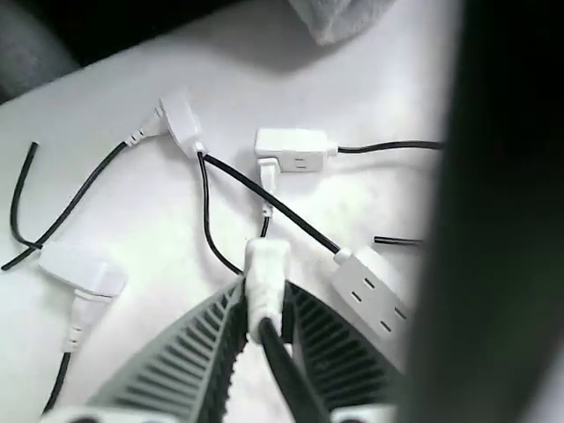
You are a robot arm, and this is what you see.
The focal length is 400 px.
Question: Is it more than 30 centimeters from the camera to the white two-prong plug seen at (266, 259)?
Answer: nope

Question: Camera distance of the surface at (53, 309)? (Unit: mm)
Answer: about 245 millimeters

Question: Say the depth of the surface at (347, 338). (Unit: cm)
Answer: about 9.7 centimeters

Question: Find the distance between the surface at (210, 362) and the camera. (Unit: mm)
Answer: about 91 millimeters

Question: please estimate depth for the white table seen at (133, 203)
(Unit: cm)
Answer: about 25.6 centimeters

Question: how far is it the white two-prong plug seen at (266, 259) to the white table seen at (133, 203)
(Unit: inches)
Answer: about 6.3 inches

